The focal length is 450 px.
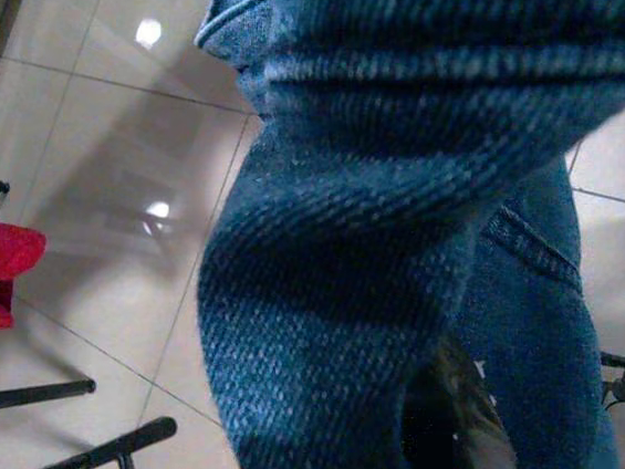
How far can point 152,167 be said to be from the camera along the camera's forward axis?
0.961 meters

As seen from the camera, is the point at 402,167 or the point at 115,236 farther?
the point at 115,236

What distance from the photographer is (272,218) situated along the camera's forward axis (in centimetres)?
5.6

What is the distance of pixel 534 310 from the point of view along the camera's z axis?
0.337 ft

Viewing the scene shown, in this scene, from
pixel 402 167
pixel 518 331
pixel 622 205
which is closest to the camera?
pixel 402 167

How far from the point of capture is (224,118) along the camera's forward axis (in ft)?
2.987

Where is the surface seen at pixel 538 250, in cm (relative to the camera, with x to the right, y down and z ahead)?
(5.2, 0.4, 10.2)

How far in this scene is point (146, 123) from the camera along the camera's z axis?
38.88 inches

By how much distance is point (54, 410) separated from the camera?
0.951 m

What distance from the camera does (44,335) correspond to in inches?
39.30

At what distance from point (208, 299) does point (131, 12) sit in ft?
3.914

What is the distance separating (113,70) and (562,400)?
1165 millimetres

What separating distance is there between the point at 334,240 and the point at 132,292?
0.958 metres

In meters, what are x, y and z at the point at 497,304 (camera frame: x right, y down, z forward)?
(0.042, 0.016, 0.100)

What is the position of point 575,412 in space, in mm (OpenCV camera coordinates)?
(60, 40, 99)

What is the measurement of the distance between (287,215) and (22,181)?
1300mm

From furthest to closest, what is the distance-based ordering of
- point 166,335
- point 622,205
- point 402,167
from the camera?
point 166,335 → point 622,205 → point 402,167

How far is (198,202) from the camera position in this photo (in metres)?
0.899

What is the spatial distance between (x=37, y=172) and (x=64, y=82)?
0.236 meters

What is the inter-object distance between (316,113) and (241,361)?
3.5 centimetres

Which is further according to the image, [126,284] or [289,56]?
[126,284]

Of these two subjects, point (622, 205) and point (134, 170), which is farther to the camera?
point (134, 170)

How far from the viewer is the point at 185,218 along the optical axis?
0.906 meters
